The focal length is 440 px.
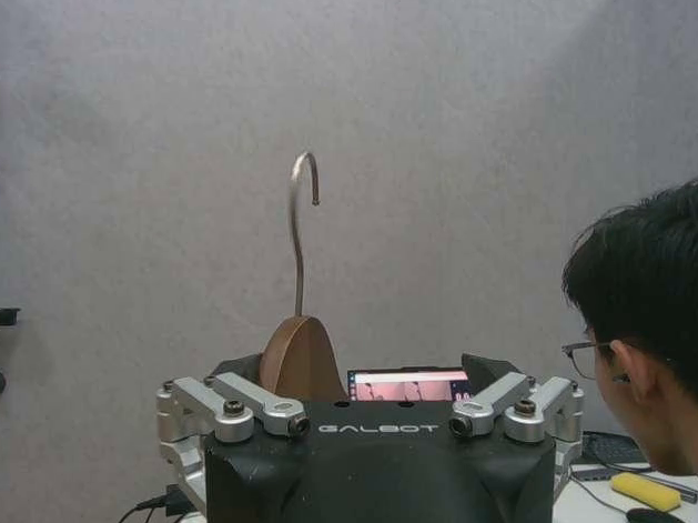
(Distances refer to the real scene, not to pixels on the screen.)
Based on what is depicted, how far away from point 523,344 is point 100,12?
48.71 inches

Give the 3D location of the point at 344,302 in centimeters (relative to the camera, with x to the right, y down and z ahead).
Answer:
(-1.0, 9.5, 100.1)

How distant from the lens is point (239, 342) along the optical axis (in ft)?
3.170

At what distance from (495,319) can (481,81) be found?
1.918 ft

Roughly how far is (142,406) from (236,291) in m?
0.326

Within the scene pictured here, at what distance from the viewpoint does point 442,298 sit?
1.042 meters

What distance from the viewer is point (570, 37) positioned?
1.108 m

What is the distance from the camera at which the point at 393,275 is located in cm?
102.4

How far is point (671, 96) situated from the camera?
1.066 m

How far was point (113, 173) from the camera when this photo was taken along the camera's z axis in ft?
3.067

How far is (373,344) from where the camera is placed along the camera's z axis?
1.010m

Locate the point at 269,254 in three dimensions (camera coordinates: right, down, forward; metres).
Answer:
(-0.181, -0.015, 0.981)

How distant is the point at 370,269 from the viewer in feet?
3.330

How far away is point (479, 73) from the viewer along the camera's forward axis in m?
1.071

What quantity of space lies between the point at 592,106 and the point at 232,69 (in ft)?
2.939

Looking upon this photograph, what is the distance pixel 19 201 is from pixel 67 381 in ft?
1.304

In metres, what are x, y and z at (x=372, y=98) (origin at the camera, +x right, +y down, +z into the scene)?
(0.055, -0.387, 1.028)

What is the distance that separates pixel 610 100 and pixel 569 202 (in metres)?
0.294
